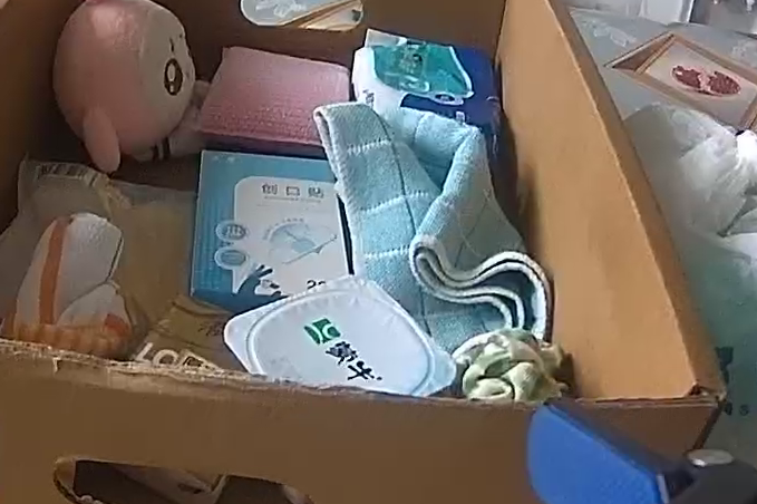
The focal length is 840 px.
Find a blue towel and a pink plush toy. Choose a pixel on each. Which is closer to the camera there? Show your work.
Blue towel: at (457, 219), depth ≈ 35.3 cm
Pink plush toy: at (120, 83), depth ≈ 41.8 cm
Comparison: 35.3 < 41.8
Closer to the camera: blue towel
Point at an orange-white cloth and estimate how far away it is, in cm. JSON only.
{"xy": [74, 277], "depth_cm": 31.3}
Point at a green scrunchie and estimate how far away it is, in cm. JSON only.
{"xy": [512, 362], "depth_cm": 25.5}
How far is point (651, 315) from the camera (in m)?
0.227
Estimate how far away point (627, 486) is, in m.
0.100
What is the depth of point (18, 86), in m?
0.402
